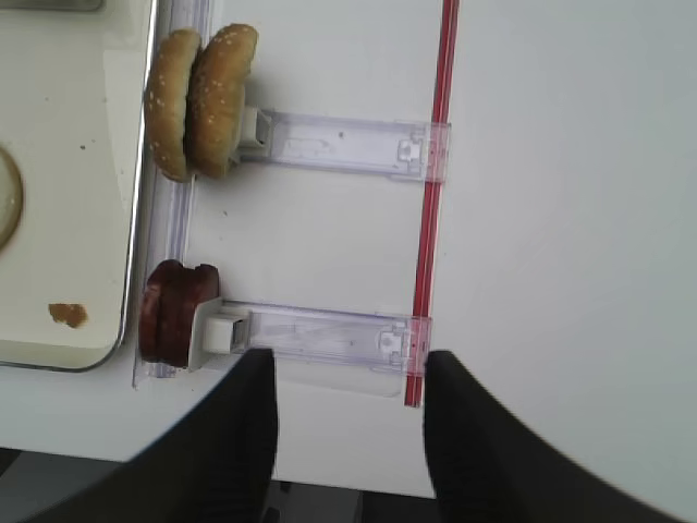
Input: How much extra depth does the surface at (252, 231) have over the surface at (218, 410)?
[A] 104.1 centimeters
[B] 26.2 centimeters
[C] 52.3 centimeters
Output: [B] 26.2 centimeters
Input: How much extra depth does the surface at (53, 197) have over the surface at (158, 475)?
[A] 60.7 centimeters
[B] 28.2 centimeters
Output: [B] 28.2 centimeters
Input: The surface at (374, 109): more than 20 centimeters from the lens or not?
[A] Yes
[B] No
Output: [A] Yes
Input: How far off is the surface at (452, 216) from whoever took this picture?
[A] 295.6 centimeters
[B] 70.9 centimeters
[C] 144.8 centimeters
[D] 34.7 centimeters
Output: [D] 34.7 centimeters
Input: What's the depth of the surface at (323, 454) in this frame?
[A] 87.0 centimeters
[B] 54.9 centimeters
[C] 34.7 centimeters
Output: [C] 34.7 centimeters
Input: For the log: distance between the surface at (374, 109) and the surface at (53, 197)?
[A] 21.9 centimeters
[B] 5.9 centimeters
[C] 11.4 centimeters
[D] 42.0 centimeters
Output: [A] 21.9 centimeters
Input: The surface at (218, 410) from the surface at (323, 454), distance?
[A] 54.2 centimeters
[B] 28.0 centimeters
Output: [B] 28.0 centimeters
